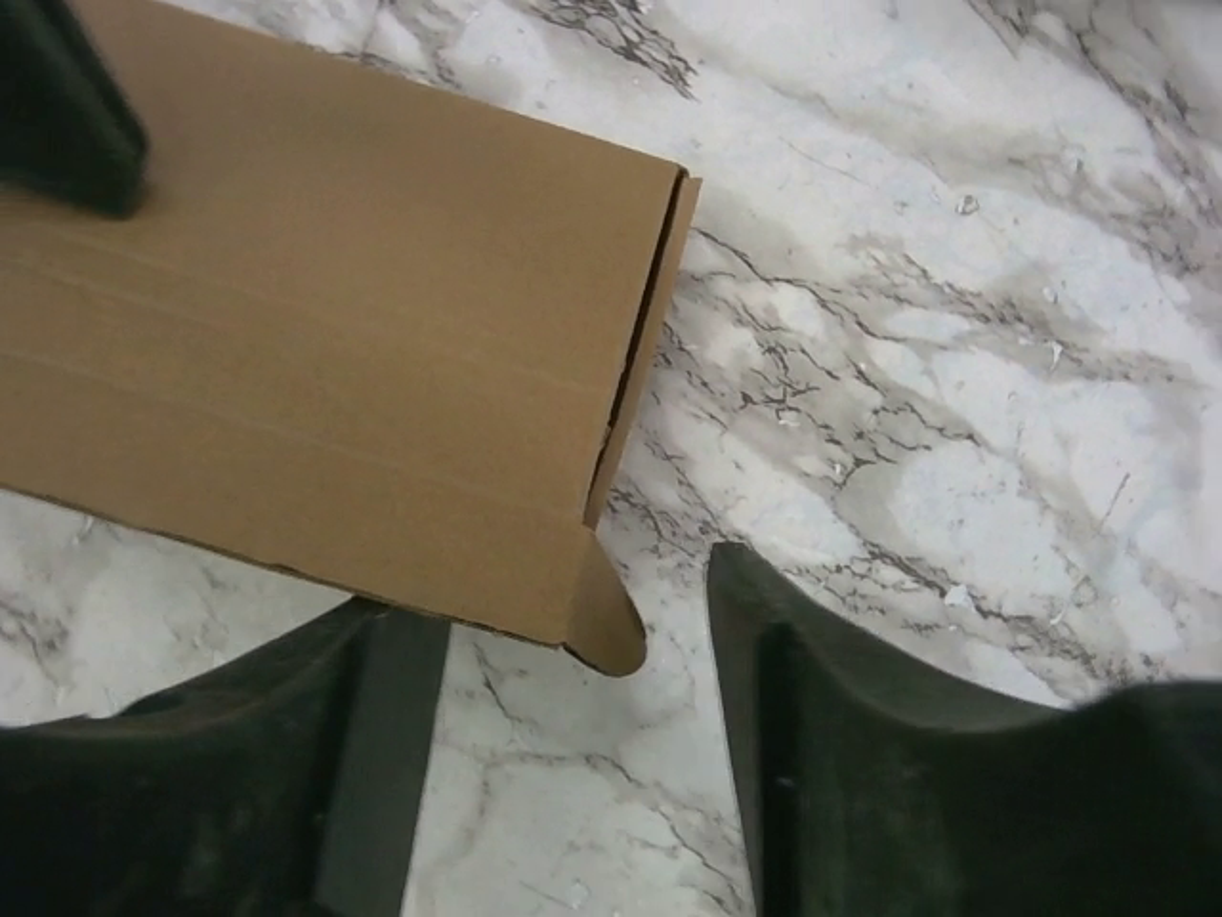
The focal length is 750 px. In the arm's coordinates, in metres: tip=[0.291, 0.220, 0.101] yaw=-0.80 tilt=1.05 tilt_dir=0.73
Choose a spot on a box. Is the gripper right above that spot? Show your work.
Box: pixel (350, 363)
Going straight down, the gripper lands at: (565, 567)
Error right in the image: about -0.046 m
Error up in the image: about 0.038 m
Image right, in the arm's axes = (cos(yaw), sin(yaw)) = (cos(-0.80), sin(-0.80)) = (0.697, -0.717)
Image up, in the arm's axes = (-sin(yaw), cos(yaw)) = (0.717, 0.697)
Move = error right * image right + error up * image up = -0.046 * (0.697, -0.717) + 0.038 * (0.717, 0.697) = (-0.005, 0.059) m
New position = tip + move = (0.291, 0.220) + (-0.005, 0.059) = (0.286, 0.279) m
Length of the move = sqrt((-0.005)^2 + 0.059^2) = 0.059 m
Lined up (within 0.02 m)? 0.059 >= 0.02, so no
